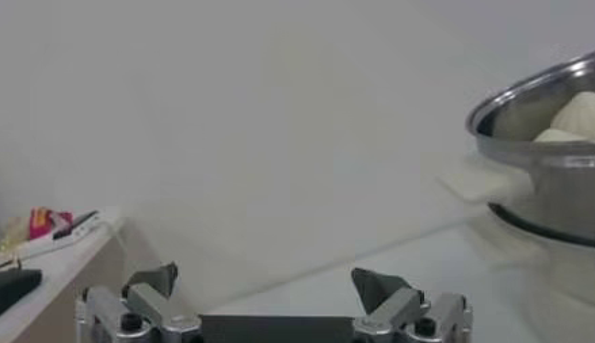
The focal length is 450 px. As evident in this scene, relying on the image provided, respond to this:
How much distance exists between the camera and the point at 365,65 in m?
0.666

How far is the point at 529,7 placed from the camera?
649 mm

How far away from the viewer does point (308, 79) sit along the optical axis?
668 mm

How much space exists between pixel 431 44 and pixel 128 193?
1.693ft

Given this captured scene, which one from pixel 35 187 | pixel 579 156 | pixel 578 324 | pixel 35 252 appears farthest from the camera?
pixel 35 187

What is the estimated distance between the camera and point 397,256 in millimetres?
691

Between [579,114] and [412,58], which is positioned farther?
[412,58]

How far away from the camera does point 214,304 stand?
29.27 inches

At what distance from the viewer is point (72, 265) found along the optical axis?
1.758ft

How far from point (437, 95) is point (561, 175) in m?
0.377

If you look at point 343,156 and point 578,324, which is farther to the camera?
point 343,156

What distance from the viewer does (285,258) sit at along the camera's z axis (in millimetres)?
730

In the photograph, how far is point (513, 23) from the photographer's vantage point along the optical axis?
65.5 centimetres

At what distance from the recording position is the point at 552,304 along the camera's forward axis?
390 millimetres

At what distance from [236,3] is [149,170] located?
288mm

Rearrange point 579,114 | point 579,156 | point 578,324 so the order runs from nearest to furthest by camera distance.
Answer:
point 579,156 → point 578,324 → point 579,114

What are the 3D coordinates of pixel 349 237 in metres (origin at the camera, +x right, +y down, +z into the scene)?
(0.079, 0.105, 0.724)

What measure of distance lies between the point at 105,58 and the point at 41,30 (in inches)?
4.25

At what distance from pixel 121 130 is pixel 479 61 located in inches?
21.45

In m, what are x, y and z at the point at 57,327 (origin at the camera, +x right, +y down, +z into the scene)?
(-0.425, 0.277, 0.748)

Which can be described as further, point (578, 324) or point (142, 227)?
point (142, 227)

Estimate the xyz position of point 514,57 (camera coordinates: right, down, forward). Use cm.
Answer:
(30.6, -16.2, 66.6)

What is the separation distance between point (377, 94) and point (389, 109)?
0.095 ft
